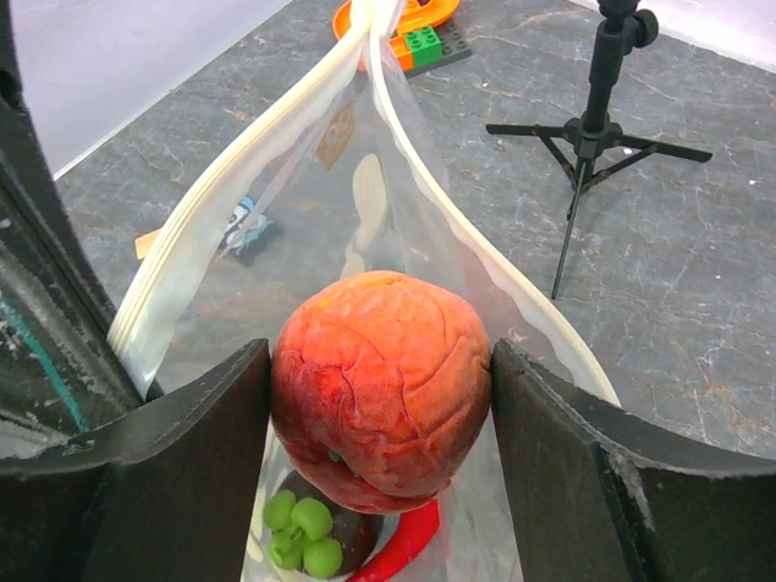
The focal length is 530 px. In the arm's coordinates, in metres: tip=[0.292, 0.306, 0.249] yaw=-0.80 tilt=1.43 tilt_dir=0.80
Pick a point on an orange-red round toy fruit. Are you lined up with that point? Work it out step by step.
Orange-red round toy fruit: at (381, 384)
Going straight down, the gripper lands at: (380, 349)
Error right in the picture ≈ 0.004 m
Error up in the picture ≈ -0.018 m
Picture right, in the arm's axes = (cos(yaw), sin(yaw)) = (cos(-0.80), sin(-0.80)) = (0.697, -0.717)
Picture up, in the arm's axes = (-sin(yaw), cos(yaw)) = (0.717, 0.697)
Move = error right · picture right + error up · picture up = 0.004 · (0.697, -0.717) + (-0.018) · (0.717, 0.697) = (-0.010, -0.015) m
Target = tip + move = (0.292, 0.306) + (-0.010, -0.015) = (0.282, 0.291) m
Distance to move = √((-0.010)² + (-0.015)²) = 0.018 m
Lined up (within 0.02 m)? 0.018 < 0.02, so yes
